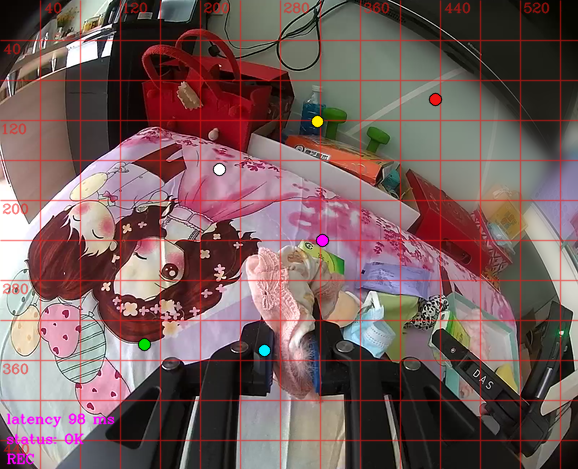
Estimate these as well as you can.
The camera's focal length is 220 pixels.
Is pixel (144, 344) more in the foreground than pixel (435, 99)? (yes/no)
yes
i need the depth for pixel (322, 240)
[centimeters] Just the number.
32.1
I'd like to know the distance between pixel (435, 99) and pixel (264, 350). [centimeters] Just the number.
78.0
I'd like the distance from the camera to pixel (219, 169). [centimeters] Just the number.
35.3
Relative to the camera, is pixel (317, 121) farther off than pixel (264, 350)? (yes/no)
yes
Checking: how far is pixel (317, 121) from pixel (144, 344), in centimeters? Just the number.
66.4
